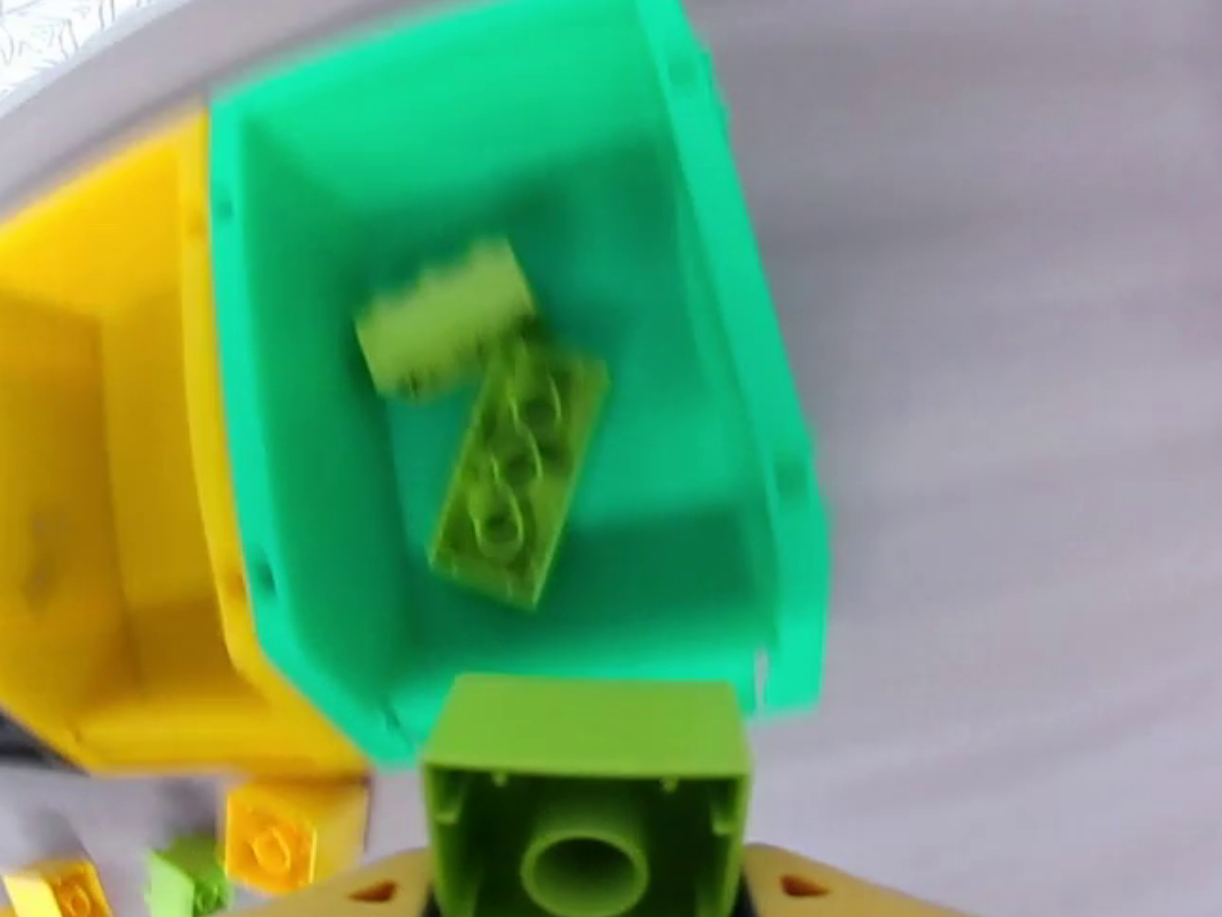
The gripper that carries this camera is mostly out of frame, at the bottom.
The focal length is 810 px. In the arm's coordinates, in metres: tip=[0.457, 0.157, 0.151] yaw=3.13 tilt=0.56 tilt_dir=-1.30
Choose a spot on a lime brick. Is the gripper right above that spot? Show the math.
Lime brick: at (584, 811)
Spot straight below the gripper: (620, 884)
Offset right in the picture ≈ 0.000 m
Offset up in the picture ≈ 0.017 m
Picture right, in the arm's axes = (cos(yaw), sin(yaw)) = (cos(3.13), sin(3.13)) = (-1.000, 0.012)
Picture up, in the arm's axes = (-sin(yaw), cos(yaw)) = (-0.012, -1.000)
Move = offset right × picture right + offset up × picture up = 0.000 × (-1.000, 0.012) + 0.017 × (-0.012, -1.000) = (0.000, -0.017) m
Target = tip + move = (0.457, 0.157) + (0.000, -0.017) = (0.457, 0.140) m
Length of the move = √(0.000² + (-0.017)²) = 0.017 m
Lined up (within 0.02 m)? 0.017 < 0.02, so yes
